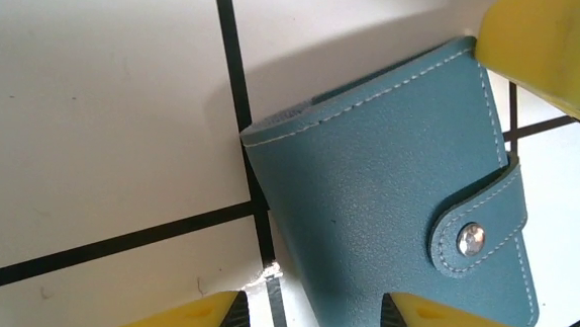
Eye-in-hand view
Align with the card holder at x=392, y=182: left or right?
Looks like right.
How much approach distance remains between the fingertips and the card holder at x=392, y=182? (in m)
That'd be 0.020 m.
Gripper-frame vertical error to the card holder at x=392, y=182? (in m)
Go 0.023 m up.
